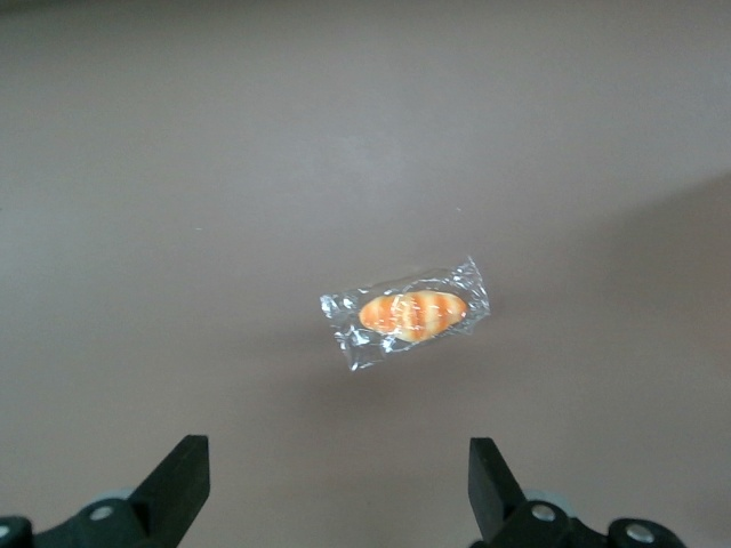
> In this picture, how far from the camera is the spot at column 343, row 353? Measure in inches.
The depth is 23.3 in.
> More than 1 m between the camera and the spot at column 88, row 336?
nope
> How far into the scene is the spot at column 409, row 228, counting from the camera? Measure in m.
Roughly 0.571 m.
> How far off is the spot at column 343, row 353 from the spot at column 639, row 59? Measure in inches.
That's roughly 20.6 in.
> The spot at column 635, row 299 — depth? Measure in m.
Depth: 0.578 m.
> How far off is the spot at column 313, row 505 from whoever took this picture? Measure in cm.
The spot at column 313, row 505 sits about 62.2 cm away.
